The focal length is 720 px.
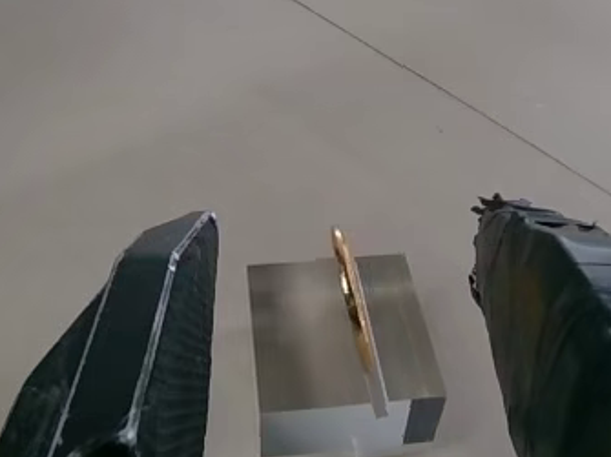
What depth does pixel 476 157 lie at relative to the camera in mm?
199

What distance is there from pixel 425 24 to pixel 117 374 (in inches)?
7.89

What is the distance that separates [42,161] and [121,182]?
2.2 cm

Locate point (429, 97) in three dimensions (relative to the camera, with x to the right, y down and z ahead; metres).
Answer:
(0.037, -0.039, 0.215)

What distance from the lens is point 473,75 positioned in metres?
0.224

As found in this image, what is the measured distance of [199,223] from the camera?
103 mm

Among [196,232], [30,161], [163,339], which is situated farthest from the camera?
[30,161]

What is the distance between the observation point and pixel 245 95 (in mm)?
207

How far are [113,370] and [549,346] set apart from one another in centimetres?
4.4

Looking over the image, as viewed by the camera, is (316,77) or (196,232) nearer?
(196,232)

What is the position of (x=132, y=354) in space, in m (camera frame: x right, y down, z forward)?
(-0.016, 0.012, 0.068)

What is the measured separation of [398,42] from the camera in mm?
232

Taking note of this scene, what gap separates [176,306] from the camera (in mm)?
76

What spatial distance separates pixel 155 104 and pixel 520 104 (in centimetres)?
10.7

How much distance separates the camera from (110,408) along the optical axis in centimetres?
6.3

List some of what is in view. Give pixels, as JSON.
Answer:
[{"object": "gold coin", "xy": [343, 279]}, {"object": "small clear block", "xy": [340, 366]}]

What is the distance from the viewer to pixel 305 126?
0.656ft

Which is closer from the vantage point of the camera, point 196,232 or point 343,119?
point 196,232
